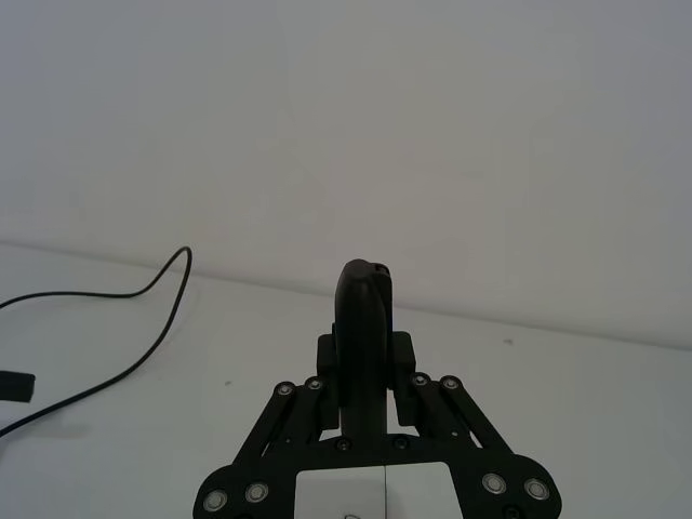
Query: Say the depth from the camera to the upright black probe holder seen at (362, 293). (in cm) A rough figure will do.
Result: 15 cm.
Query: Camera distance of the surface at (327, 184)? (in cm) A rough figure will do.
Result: 49 cm.
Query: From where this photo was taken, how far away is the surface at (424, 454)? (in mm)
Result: 111 mm.
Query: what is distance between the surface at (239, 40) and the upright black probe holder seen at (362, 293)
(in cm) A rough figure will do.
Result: 40 cm.
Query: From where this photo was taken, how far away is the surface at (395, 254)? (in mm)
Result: 500 mm.
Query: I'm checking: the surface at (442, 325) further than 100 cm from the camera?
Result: No.
